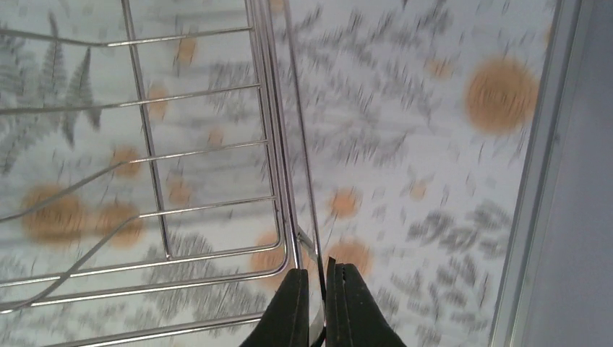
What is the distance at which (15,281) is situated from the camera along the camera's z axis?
19.6cm

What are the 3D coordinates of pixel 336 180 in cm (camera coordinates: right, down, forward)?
(1.8, 0.3, 19.8)

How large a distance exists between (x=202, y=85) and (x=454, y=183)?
0.171 meters

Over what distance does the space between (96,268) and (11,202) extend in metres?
0.066

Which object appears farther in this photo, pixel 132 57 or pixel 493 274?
pixel 493 274

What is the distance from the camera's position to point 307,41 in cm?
18.9

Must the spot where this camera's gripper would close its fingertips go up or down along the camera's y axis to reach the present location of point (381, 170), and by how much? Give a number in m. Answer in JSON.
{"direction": "up", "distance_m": 0.037}

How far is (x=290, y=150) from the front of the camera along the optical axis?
0.640ft

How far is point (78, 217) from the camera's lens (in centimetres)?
19.4

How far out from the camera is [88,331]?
0.657 ft

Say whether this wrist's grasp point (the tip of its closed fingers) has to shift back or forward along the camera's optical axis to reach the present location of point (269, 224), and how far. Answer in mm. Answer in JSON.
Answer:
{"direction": "forward", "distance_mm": 103}

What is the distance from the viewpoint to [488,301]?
8.21 inches

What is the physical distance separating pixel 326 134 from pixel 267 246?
81mm

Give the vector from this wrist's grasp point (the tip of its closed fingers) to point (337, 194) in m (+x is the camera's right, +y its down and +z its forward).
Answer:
(0.017, -0.022, 0.103)

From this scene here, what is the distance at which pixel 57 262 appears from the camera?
19.6cm

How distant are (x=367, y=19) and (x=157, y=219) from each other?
0.594ft

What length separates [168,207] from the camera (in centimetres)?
19.6

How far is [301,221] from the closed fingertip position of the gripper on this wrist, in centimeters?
10.4

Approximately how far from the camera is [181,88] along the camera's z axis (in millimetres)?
189

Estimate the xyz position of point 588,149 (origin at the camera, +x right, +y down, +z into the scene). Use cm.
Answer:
(18.2, -1.8, 20.0)

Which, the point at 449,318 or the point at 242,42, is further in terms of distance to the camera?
the point at 449,318

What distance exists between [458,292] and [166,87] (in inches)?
9.08

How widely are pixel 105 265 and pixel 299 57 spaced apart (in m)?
0.180

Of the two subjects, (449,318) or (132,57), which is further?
(449,318)

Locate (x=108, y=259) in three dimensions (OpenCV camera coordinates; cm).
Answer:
(-12.7, 5.3, 19.7)
